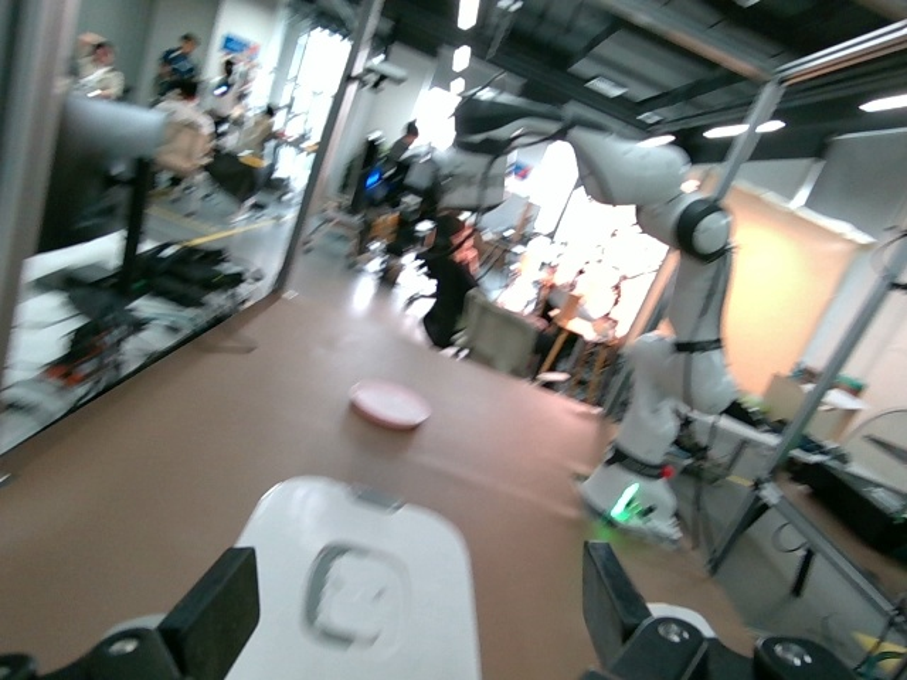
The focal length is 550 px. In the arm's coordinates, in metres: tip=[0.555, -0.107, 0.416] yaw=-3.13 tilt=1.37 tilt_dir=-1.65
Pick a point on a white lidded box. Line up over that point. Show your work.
White lidded box: at (362, 582)
Spot straight below the gripper: below the picture
Offset right in the picture: about 0.019 m
Offset up in the picture: about 0.290 m
Picture right, in the arm's axes = (cos(yaw), sin(yaw)) = (cos(-3.13), sin(-3.13)) = (-1.000, -0.012)
Picture up, in the arm's axes = (-sin(yaw), cos(yaw)) = (0.012, -1.000)
Move = offset right * picture right + offset up * picture up = 0.019 * (-1.000, -0.012) + 0.290 * (0.012, -1.000) = (-0.016, -0.290) m
New position = tip + move = (0.555, -0.107) + (-0.016, -0.290) = (0.539, -0.397) m
Distance to move = sqrt((-0.016)^2 + (-0.290)^2) = 0.290 m
Lined up before the move (within 0.02 m)? 0.290 >= 0.02, so no
